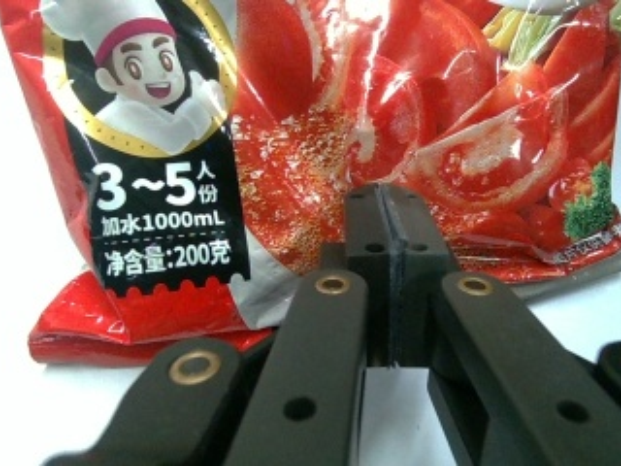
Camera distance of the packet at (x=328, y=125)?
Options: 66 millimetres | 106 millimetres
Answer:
106 millimetres
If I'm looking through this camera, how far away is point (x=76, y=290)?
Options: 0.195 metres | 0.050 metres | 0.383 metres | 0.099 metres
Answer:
0.099 metres
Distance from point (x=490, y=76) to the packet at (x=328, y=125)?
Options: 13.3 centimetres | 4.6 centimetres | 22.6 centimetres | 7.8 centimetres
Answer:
4.6 centimetres
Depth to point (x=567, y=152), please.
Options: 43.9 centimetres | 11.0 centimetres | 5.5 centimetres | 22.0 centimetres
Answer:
11.0 centimetres
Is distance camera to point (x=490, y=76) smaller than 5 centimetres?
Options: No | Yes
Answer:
No
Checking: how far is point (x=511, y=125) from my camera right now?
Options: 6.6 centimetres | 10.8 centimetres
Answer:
10.8 centimetres
